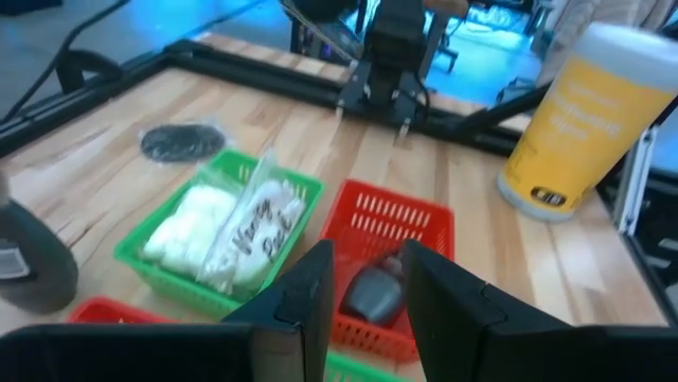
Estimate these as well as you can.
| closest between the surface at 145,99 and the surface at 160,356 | surface at 160,356 |
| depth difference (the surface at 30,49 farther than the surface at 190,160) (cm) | 181.6 |
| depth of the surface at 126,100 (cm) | 48.9 |
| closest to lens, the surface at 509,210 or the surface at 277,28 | surface at 509,210 |
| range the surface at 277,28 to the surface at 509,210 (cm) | 323.4 |
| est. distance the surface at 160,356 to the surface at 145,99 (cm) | 55.9 |
